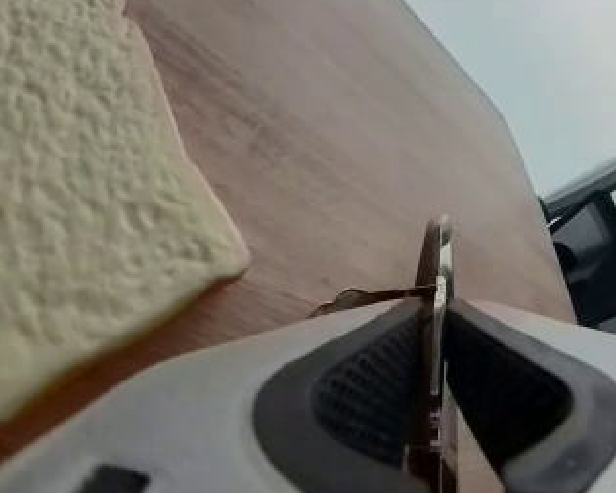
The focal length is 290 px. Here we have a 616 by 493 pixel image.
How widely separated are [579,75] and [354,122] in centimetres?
111.1

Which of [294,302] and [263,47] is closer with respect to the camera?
[294,302]

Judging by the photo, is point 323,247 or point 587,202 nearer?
point 323,247

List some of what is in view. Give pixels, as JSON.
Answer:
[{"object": "blade", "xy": [442, 284]}]

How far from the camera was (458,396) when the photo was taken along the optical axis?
0.10 meters

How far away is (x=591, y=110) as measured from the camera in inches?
27.66

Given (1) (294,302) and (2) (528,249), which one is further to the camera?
(2) (528,249)

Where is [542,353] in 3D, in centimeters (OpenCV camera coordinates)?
(5.6, 3.2, 6.2)

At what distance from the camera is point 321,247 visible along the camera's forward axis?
0.14 m

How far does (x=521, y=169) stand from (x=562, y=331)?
53.6cm

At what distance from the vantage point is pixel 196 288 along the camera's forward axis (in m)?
0.09

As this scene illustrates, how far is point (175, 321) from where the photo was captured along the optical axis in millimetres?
103

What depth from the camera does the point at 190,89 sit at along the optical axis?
125mm

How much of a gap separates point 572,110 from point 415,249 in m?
1.19

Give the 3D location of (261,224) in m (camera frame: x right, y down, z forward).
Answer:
(-0.019, -0.009, 0.130)

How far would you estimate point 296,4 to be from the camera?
187mm

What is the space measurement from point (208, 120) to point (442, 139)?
0.23m

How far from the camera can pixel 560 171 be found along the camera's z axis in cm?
100.9
